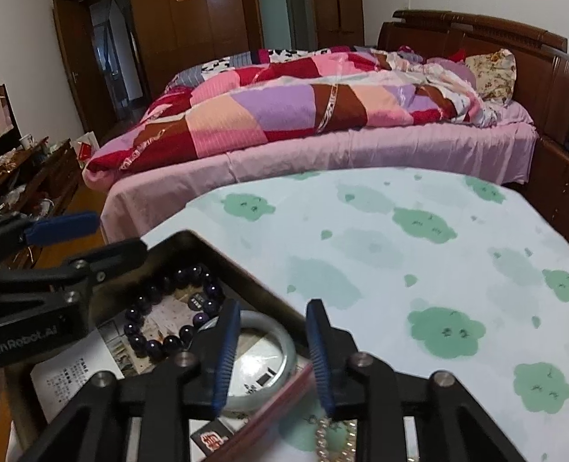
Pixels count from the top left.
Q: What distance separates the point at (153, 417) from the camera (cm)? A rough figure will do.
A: about 5 centimeters
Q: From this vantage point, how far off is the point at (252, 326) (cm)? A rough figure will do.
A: about 19 centimeters
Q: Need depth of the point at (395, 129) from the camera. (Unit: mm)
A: about 853 millimeters
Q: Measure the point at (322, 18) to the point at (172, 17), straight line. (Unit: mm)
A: about 1662 millimeters
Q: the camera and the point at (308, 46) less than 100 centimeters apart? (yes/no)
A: no
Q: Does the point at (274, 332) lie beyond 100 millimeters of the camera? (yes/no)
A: yes
